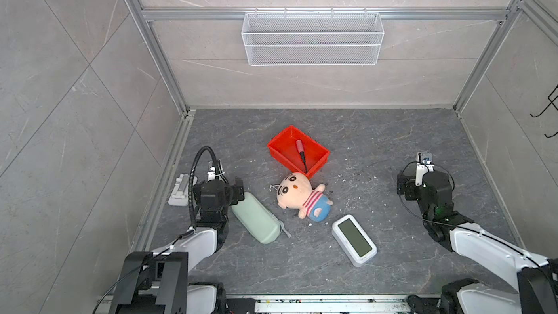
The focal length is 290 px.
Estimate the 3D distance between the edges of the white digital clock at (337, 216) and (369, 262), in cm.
15.1
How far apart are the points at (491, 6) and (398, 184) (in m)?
0.66
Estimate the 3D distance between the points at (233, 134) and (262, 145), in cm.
13.9
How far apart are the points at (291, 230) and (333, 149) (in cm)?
35.2
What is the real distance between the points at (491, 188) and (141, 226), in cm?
122.2
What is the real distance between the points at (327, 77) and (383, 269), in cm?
70.4
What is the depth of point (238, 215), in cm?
89.7
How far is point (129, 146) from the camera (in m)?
0.89
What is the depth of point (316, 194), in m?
0.91
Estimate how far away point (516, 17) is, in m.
0.94
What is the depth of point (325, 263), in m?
0.84
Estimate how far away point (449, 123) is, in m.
1.19
